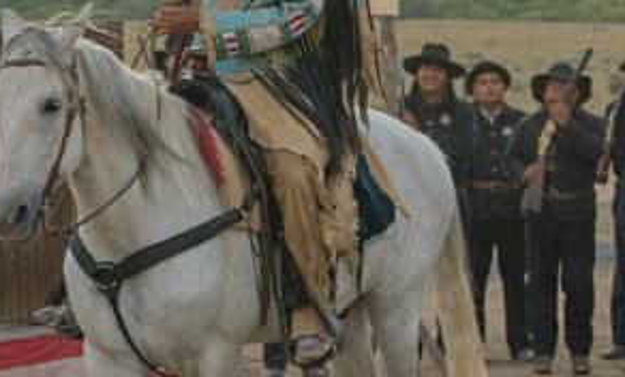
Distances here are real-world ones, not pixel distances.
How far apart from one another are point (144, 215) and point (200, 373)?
591 millimetres

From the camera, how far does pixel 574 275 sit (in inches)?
666

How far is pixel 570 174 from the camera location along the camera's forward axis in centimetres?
1704

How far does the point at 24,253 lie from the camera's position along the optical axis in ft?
38.4

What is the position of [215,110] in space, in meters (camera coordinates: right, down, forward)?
(-0.34, -0.27, 9.49)

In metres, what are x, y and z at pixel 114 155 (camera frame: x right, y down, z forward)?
(-0.65, -0.11, 8.94)

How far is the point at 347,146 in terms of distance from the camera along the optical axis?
9.82 metres

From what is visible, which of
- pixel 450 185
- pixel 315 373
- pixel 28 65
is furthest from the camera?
pixel 315 373

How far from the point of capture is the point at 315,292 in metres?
9.52

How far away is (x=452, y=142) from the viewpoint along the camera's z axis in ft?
55.8

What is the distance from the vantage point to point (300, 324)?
952 cm

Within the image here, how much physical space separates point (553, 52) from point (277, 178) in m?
70.4

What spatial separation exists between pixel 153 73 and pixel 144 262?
80 cm

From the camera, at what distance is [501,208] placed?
1736 centimetres

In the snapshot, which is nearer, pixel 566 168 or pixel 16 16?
pixel 16 16

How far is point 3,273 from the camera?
1167 centimetres

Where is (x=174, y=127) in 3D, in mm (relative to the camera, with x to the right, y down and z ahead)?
(-469, -207, 9209)

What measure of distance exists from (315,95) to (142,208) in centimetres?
97

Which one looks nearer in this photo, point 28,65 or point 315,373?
point 28,65

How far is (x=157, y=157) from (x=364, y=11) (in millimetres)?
1200

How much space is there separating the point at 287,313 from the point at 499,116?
26.8 feet

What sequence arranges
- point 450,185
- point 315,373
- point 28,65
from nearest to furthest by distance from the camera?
point 28,65 < point 450,185 < point 315,373

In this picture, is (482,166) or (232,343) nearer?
(232,343)
